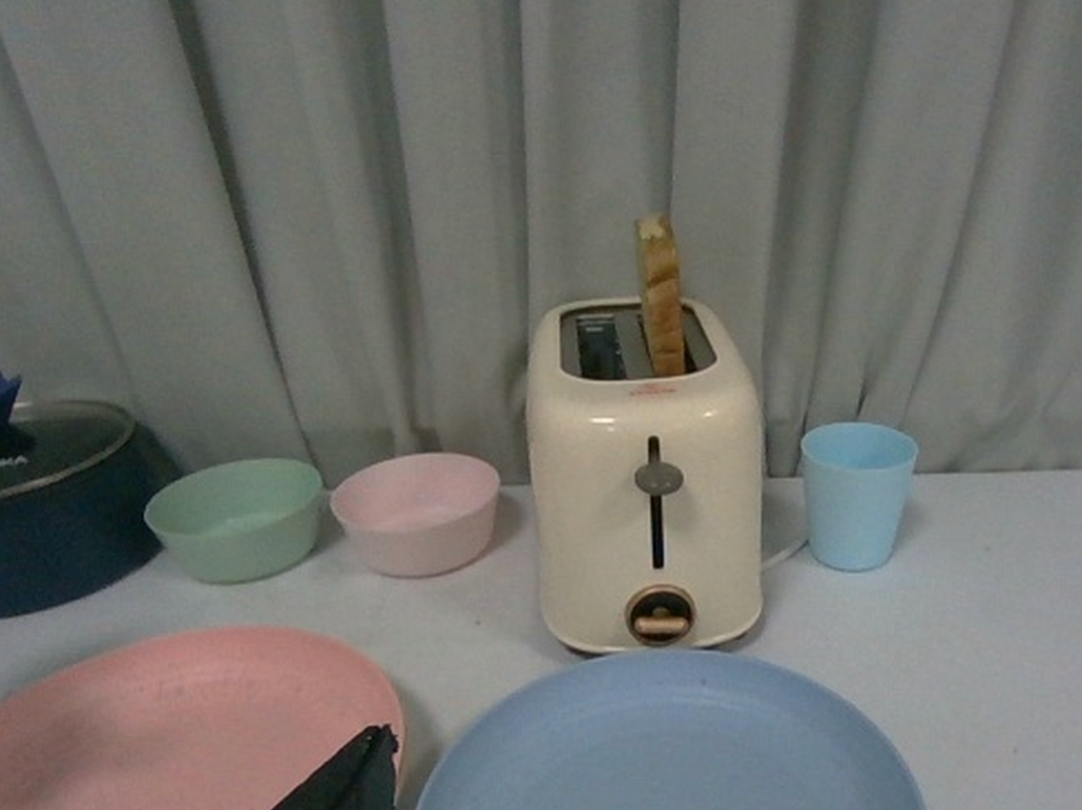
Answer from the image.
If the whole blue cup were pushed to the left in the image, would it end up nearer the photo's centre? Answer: Yes.
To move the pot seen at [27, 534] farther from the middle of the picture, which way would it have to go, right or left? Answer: Left.
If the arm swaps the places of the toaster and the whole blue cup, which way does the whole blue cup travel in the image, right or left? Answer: Left.
